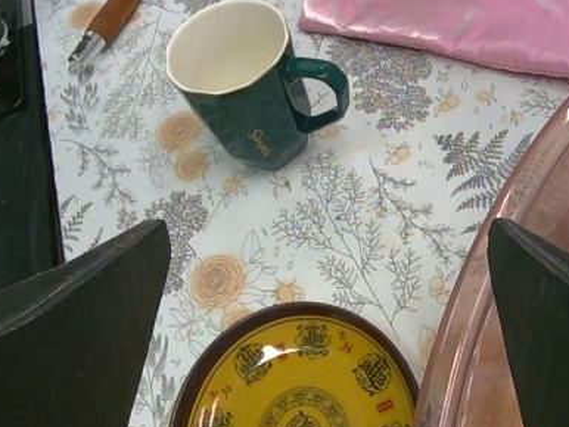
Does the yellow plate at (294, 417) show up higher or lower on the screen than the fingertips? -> lower
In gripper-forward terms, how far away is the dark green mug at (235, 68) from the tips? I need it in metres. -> 0.219
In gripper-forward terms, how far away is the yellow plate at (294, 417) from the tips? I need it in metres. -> 0.021
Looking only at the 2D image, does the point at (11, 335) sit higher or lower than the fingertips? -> lower
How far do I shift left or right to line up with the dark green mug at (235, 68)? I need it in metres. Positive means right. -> -0.066
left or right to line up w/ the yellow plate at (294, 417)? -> left
